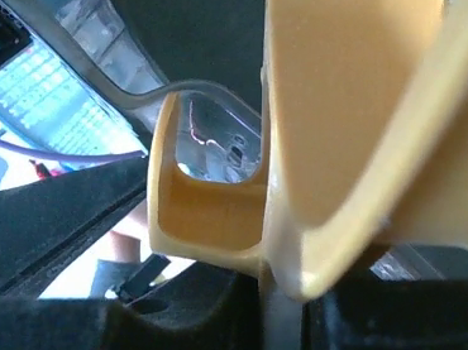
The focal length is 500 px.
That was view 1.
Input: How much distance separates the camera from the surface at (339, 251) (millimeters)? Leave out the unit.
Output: 61
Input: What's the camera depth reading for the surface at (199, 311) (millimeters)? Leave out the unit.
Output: 65
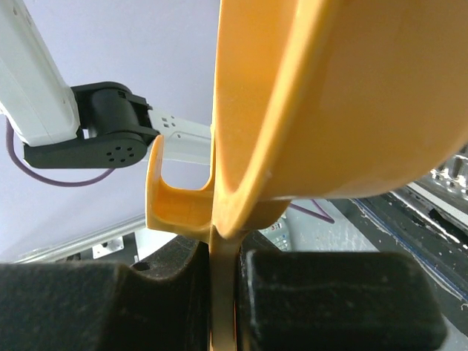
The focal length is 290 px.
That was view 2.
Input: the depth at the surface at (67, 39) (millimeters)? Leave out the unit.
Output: 646
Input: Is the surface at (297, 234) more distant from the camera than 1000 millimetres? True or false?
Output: False
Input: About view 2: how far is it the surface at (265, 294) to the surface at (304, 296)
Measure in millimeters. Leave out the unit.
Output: 5
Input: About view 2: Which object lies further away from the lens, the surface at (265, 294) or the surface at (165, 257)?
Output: surface at (165, 257)
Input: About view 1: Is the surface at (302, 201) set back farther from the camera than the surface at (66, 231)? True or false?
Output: False
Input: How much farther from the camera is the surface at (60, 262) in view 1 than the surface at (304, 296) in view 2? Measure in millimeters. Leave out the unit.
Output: 114
